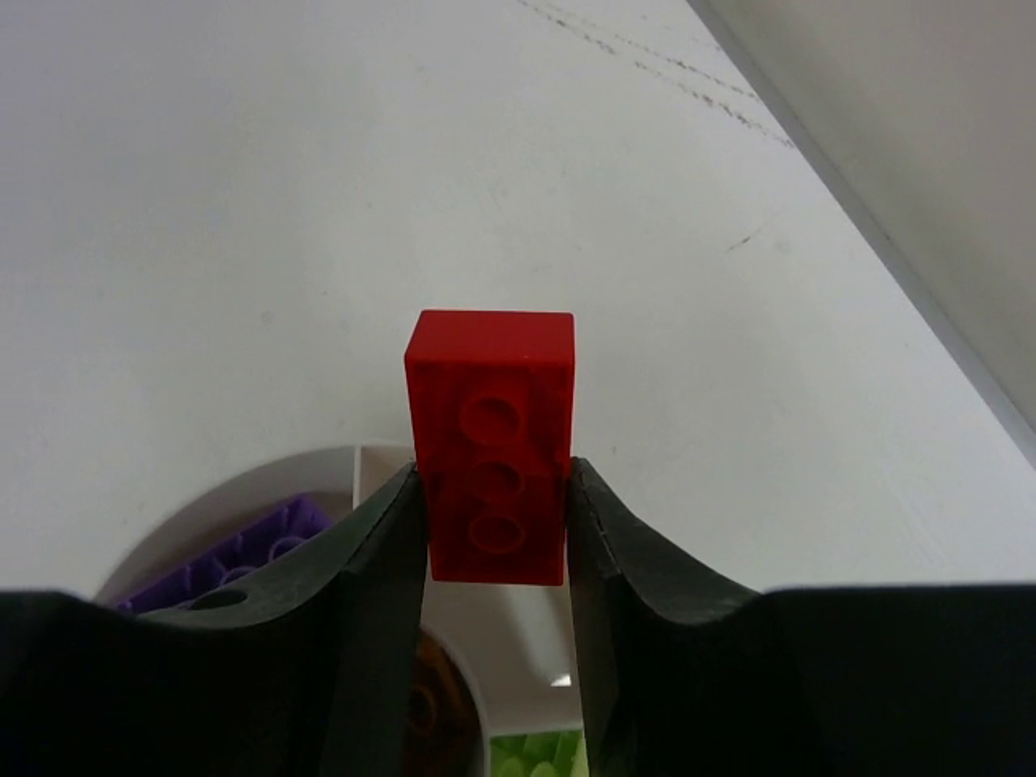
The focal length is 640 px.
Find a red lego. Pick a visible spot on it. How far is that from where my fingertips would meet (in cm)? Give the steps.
Where the fingertips would meet: at (498, 476), depth ≈ 14.9 cm
Red lego: at (491, 376), depth ≈ 12.1 cm
Ahead = object depth - fingertip depth = 12.1 - 14.9 = -2.8 cm
Right of the fingertips ≈ 0.0 cm
Down from the fingertips ≈ -2.2 cm
Distance = √(ahead² + right² + down²) = √((-2.8)² + 0.0² + (-2.2)²) = 3.6 cm
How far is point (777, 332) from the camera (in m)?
0.310
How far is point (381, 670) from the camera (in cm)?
9.5
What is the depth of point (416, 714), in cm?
15.6
